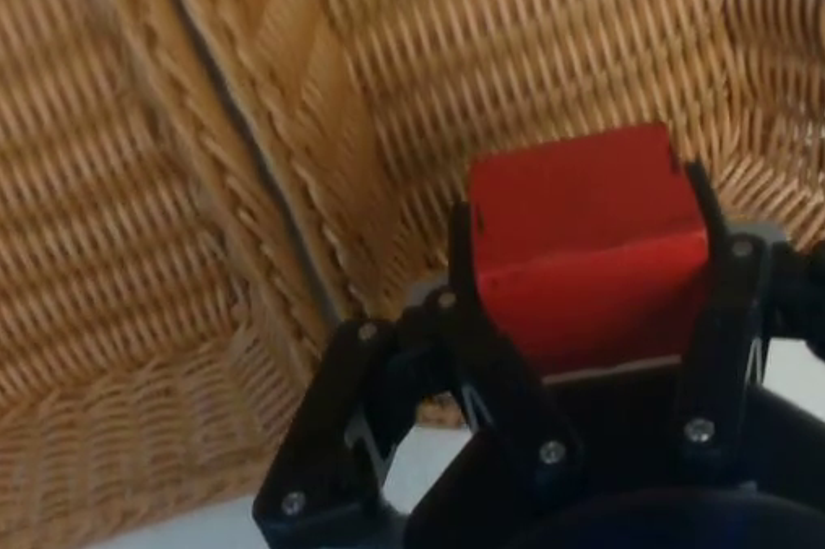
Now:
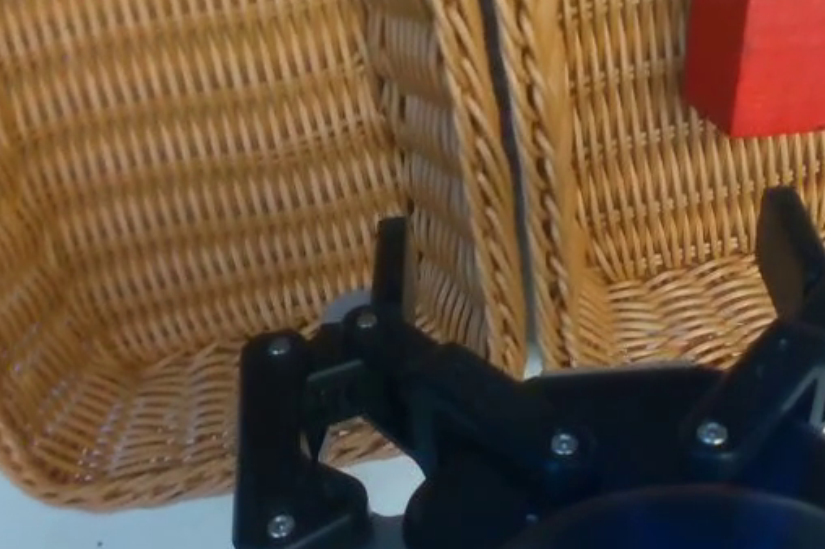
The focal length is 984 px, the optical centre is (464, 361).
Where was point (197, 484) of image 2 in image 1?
[43, 545]
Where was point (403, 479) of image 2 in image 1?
hidden
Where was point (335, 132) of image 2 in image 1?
[116, 170]
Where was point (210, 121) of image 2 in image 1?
out of view
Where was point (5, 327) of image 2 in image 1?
out of view
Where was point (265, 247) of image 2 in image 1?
[79, 293]
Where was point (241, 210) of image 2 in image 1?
[42, 260]
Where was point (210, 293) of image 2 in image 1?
[34, 345]
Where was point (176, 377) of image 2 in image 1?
[25, 430]
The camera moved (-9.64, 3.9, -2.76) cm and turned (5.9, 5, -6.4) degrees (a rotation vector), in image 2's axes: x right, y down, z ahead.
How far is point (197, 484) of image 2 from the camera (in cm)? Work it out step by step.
Same point in image 1: (43, 545)
Lens distortion: small
Without the rotation = (43, 545) rotated by (-5.9, -5, 6.4) degrees = (-99, 606)
Parallax in x = -99 - 197 = -296 px
Pixels from centre = -99 - 464 = -563 px
Depth = (focal length × move right - pixels from centre × move ahead) / parallax = (984 × (-9.64) - (-563) × (-2.76)) / (-296) = (-9485.76 - 1553.88) / (-296) = -11039.64 / (-296) = 37.3 cm
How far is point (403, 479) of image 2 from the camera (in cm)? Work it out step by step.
Same point in image 1: hidden, so can't triangulate
Depth by eye ≈ 46.9 cm
